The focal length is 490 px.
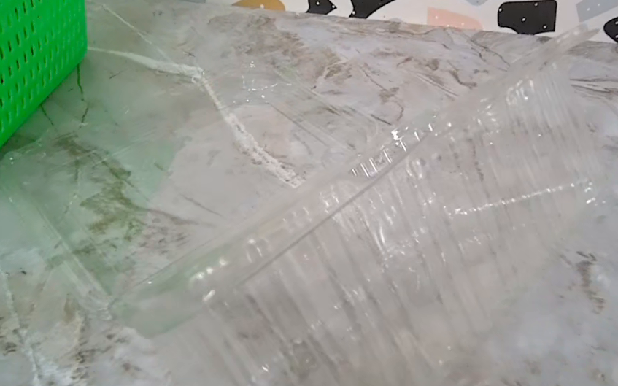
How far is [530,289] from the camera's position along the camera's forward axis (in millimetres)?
227

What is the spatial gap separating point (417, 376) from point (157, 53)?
299 millimetres

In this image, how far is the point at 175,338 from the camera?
217 millimetres

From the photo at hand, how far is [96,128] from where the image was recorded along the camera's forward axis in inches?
12.72

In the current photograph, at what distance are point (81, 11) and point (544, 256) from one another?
0.33m

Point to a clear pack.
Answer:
(369, 233)

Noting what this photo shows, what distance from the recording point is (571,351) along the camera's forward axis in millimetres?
203

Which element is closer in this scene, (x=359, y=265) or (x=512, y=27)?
(x=359, y=265)

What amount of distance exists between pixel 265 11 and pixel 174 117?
0.17 meters

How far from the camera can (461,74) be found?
378 millimetres

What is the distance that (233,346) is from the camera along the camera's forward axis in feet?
0.70

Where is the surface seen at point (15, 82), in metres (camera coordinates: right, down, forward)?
(-0.157, -0.057, 0.294)

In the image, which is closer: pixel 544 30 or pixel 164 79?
pixel 164 79

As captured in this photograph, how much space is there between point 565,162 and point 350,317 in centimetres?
17.7

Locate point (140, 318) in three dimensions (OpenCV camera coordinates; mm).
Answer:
(-70, 50, 225)

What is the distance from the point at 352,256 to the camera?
24.6cm

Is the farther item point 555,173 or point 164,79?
point 164,79

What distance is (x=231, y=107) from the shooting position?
0.34 metres
